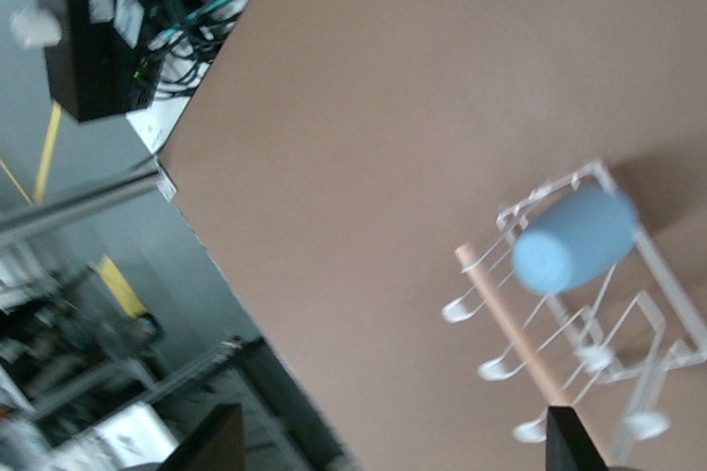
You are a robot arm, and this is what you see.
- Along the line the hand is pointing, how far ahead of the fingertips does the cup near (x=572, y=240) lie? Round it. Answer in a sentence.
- Measured along the approach axis, the fingertips are short of the cup near (x=572, y=240) by 0.23 m.
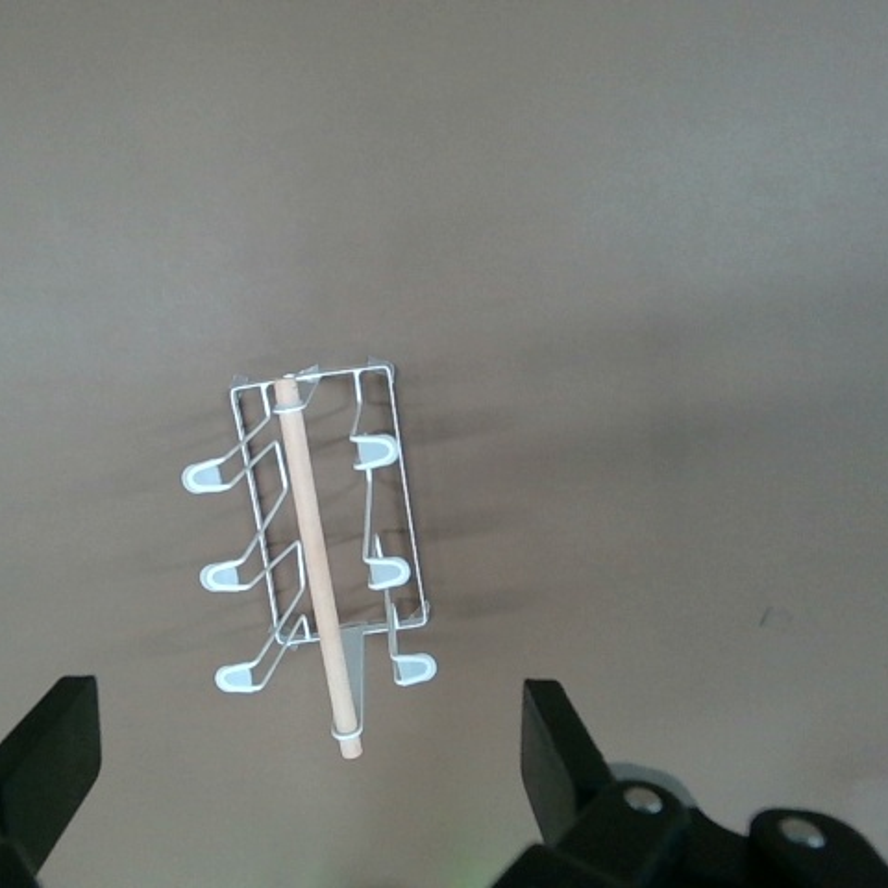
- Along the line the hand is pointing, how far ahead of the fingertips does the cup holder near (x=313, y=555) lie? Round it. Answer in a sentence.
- Measured along the approach axis, the fingertips are short of the cup holder near (x=313, y=555) by 0.27 m.
